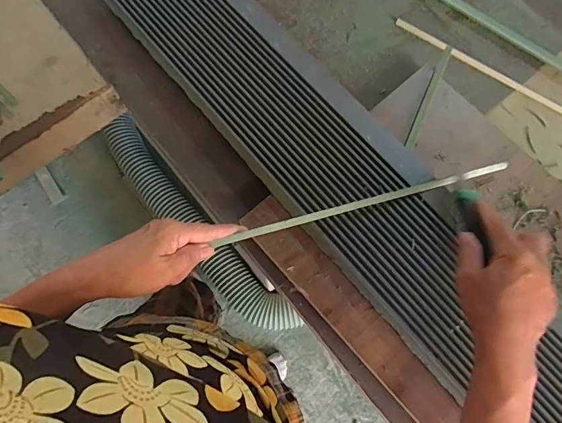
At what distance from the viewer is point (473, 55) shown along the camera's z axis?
1.818 ft

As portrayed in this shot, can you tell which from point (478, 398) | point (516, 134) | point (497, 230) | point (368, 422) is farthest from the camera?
point (368, 422)

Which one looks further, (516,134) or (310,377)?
(310,377)

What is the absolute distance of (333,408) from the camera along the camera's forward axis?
1.199 metres

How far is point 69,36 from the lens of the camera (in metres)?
0.580

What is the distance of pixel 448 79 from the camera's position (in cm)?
53.8

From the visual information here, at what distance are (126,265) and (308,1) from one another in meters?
0.444

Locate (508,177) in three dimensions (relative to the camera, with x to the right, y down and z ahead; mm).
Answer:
(268, -40, 497)

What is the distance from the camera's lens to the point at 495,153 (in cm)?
50.5

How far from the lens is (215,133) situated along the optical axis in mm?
531

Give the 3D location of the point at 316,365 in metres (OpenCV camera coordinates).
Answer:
(0.104, 0.446, 1.227)

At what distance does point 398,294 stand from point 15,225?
1.307 m

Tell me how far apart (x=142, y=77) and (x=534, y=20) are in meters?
0.533

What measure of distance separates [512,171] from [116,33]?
21.02 inches

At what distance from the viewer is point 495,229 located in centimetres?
39.0

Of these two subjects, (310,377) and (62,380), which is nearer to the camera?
(62,380)

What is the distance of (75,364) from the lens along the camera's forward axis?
25.9cm

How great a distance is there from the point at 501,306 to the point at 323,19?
0.431 metres

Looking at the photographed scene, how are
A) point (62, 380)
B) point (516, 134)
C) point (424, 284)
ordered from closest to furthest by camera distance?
point (62, 380) < point (424, 284) < point (516, 134)

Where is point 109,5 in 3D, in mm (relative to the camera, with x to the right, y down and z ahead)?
(-226, -271, 557)

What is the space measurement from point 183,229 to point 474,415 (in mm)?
286

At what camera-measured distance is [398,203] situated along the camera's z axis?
1.552 ft

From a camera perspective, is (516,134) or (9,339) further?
(516,134)
